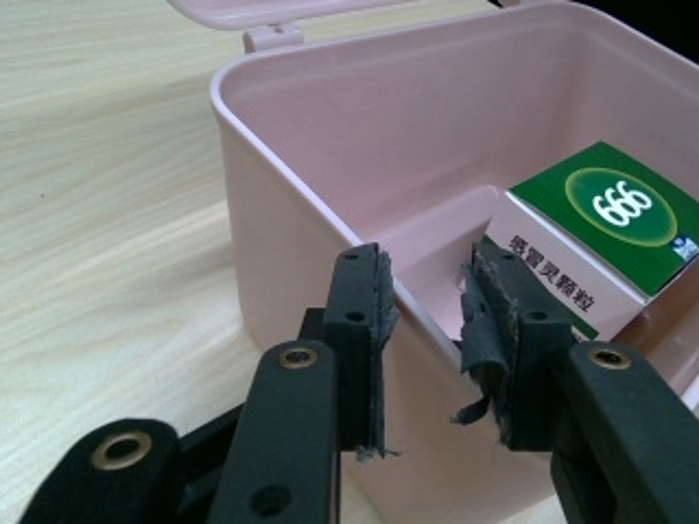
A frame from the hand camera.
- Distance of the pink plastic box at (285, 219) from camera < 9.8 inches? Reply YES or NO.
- YES.
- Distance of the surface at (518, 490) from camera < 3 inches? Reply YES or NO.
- NO.
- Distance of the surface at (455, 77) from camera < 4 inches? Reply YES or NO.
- NO.
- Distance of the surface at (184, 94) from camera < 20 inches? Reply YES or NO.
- YES.
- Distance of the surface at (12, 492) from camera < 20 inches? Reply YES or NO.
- YES.
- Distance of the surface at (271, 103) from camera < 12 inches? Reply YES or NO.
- YES.
